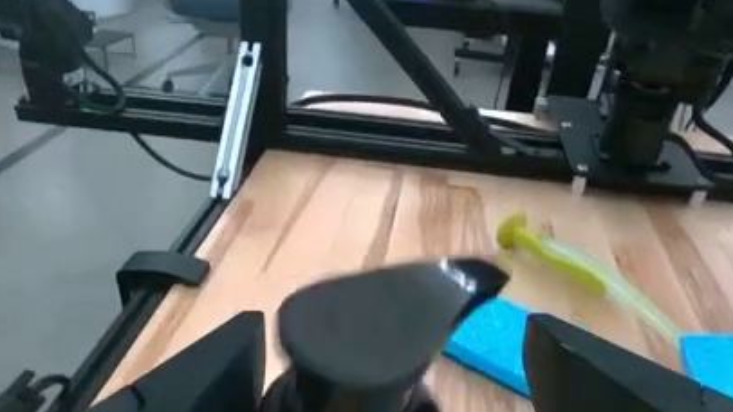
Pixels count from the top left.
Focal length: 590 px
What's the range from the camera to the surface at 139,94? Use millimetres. ~636 mm
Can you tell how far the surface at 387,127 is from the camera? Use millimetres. ~630 mm
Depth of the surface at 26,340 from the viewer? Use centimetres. ~143.0 cm
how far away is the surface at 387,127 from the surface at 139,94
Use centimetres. ~27.2 cm
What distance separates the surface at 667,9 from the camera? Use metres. ~0.284 m
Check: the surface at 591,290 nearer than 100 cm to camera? Yes
